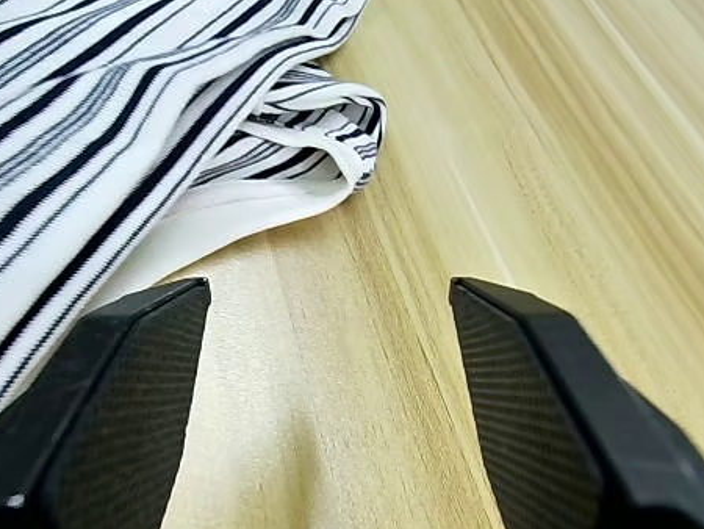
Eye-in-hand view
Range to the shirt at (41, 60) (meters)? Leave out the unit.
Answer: 0.156
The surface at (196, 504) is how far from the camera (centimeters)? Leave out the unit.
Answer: 12.7
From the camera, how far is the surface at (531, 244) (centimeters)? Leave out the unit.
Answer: 22.2
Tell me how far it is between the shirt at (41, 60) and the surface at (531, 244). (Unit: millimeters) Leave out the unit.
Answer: 207
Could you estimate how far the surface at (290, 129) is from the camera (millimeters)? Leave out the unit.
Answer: 183
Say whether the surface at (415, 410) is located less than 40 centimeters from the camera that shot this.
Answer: Yep
